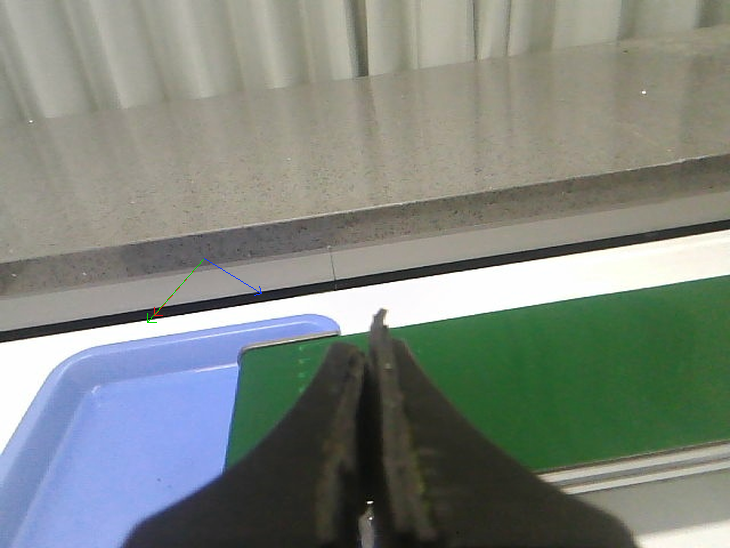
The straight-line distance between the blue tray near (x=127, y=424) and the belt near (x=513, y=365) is 31.7 cm.
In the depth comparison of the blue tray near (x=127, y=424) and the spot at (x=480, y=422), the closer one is the spot at (x=480, y=422).
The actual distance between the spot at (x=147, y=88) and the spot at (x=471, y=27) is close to 64.6 cm.
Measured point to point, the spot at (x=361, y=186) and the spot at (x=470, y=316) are 24.8 cm apart.
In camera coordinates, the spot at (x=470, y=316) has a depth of 43.4 cm.
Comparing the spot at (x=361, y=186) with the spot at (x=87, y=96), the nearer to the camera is the spot at (x=361, y=186).
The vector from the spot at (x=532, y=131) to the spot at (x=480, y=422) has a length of 47.9 cm.
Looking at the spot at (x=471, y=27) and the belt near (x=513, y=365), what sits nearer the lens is the belt near (x=513, y=365).
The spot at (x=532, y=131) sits 72.1 cm from the camera.
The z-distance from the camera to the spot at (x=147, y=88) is 111.1 cm.
